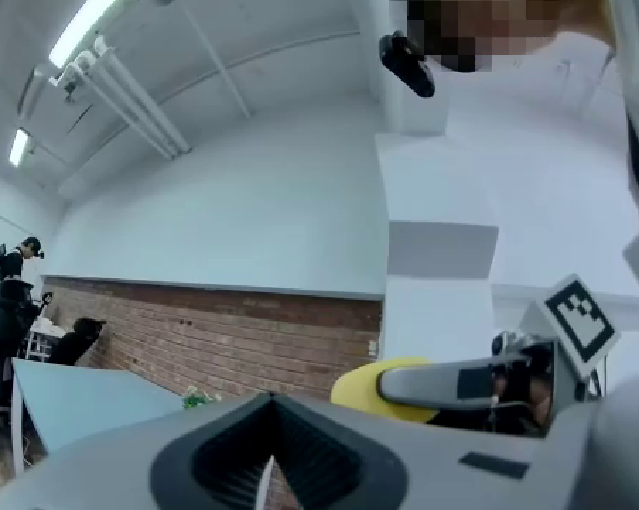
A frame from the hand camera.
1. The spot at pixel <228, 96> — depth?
around 1.65 m
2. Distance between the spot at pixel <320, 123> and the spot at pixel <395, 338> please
around 1.50 m
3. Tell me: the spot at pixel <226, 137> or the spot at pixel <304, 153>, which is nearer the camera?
the spot at pixel <304, 153>
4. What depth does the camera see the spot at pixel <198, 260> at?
around 1.11 m
